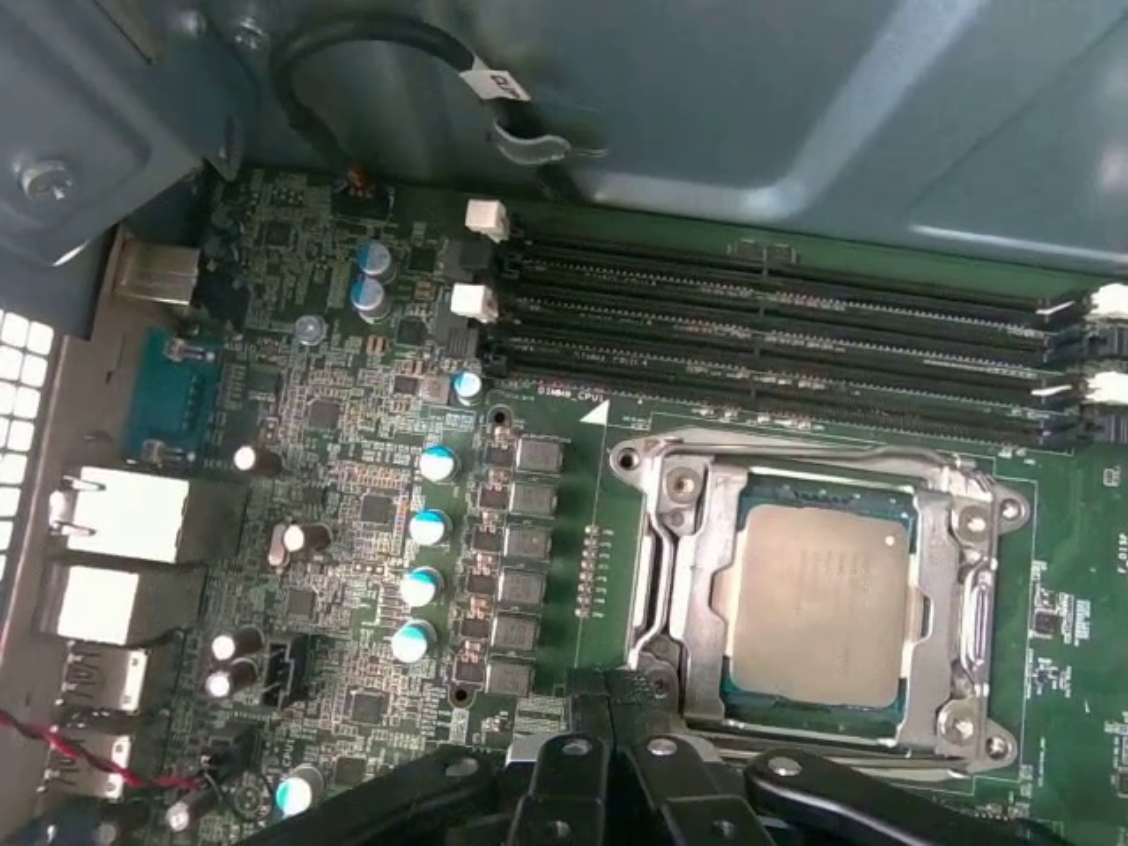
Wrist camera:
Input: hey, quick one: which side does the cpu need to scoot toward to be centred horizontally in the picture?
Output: left
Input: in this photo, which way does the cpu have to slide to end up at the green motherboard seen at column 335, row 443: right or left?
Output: left
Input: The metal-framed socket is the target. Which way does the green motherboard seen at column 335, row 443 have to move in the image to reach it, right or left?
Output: right
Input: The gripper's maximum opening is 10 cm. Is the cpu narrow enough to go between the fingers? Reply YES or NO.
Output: YES
